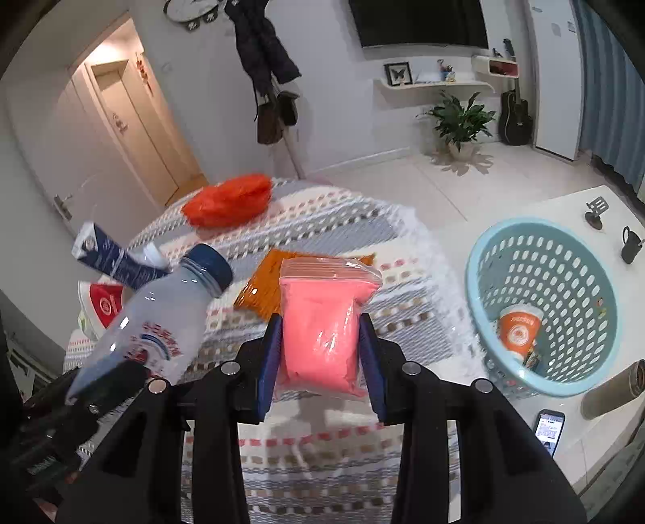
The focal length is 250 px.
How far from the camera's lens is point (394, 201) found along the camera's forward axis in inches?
56.12

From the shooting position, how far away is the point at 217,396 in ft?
0.203

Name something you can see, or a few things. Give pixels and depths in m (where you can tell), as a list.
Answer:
- pink zip bag [323, 323]: 0.110 m
- orange cup [518, 331]: 0.343 m
- blue basket [540, 306]
- patterned bedspread [323, 226]: 0.264 m

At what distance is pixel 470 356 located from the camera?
0.487 feet

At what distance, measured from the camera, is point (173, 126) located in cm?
245.4

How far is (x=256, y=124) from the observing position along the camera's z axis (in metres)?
1.467

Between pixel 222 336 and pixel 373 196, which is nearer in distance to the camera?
pixel 222 336

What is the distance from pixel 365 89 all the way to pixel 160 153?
2711 millimetres

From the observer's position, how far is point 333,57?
1199 mm

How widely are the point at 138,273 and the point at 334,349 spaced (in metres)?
0.211

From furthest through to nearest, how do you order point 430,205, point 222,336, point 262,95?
1. point 430,205
2. point 262,95
3. point 222,336

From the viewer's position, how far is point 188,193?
8.498ft

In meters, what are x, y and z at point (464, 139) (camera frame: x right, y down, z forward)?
(1.007, -0.865, 1.390)

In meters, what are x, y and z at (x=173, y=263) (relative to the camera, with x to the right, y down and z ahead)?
(-0.201, 0.001, 0.295)

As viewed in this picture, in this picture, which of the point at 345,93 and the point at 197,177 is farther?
the point at 197,177

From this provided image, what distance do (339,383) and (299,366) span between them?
1.9cm

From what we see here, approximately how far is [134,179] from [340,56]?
80.33 inches

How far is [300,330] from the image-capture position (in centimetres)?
10.9
